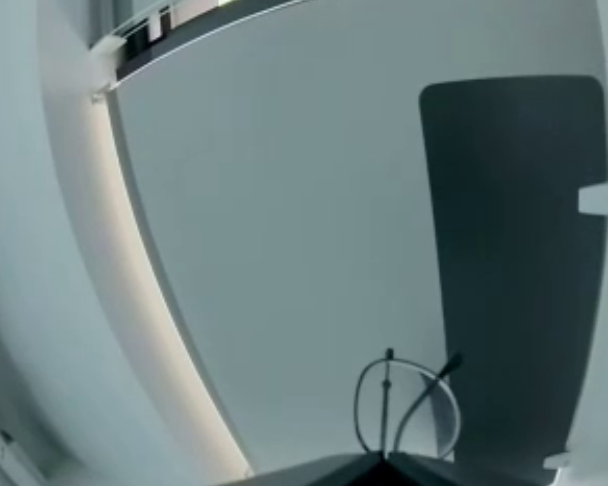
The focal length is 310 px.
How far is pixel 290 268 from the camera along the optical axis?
69.8 centimetres

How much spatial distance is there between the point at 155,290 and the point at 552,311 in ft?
3.087

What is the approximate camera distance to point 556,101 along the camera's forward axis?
0.305m

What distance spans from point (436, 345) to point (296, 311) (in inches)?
12.92

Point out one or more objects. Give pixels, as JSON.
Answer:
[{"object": "glasses", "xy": [409, 409]}]

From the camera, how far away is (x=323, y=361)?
733mm

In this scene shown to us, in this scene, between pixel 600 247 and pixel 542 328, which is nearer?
pixel 600 247

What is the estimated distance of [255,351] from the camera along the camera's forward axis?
79.4 cm

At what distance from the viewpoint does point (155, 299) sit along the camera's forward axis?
0.874 m

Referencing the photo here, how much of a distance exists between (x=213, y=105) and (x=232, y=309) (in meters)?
0.463

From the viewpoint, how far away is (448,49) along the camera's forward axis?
49.5 centimetres

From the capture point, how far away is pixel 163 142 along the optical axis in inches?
28.95

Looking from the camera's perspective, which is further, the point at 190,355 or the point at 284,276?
the point at 190,355

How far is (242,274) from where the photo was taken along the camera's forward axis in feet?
2.442

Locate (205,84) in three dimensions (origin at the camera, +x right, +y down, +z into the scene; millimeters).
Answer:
(-219, -337, 670)

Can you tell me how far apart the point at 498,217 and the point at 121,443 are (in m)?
1.355

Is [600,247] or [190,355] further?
[190,355]

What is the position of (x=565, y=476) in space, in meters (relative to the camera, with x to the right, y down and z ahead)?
(0.534, 0.493, 0.399)
